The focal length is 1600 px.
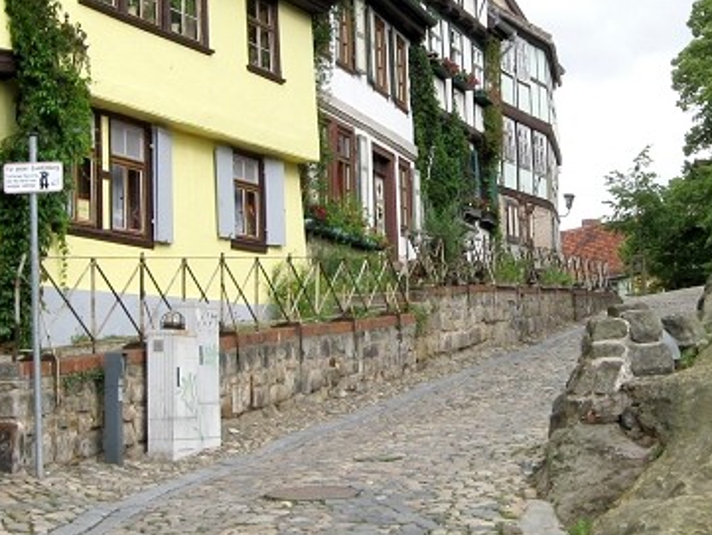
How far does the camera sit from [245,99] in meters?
23.1

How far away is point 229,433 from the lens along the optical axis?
17.0m

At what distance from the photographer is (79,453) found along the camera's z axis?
49.1 ft

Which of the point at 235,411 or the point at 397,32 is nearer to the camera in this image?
the point at 235,411

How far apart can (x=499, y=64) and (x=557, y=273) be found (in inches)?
456

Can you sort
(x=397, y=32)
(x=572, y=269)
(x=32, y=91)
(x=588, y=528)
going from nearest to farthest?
(x=588, y=528)
(x=32, y=91)
(x=397, y=32)
(x=572, y=269)

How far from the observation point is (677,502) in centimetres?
897

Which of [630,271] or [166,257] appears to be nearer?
[166,257]

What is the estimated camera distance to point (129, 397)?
15.6m

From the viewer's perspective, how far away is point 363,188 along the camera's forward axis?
98.4 feet

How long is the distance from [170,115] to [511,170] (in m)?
28.3

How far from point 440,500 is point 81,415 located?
169 inches

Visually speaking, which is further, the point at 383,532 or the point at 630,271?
the point at 630,271

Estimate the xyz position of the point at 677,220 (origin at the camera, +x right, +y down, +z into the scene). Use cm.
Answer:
(1050, -153, 5162)

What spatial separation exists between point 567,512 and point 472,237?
25366 mm

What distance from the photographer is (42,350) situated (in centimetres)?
1630

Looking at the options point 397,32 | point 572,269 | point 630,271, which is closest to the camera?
point 397,32

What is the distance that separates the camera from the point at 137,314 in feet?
64.4

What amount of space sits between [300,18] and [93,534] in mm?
14912

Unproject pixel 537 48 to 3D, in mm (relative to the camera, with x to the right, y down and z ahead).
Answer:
(6169, -7445, 53747)

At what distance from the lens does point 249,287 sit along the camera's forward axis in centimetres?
2302

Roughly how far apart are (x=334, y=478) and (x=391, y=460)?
3.62 feet

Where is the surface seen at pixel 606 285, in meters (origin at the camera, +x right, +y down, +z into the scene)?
(6.97, 0.50, 44.18)
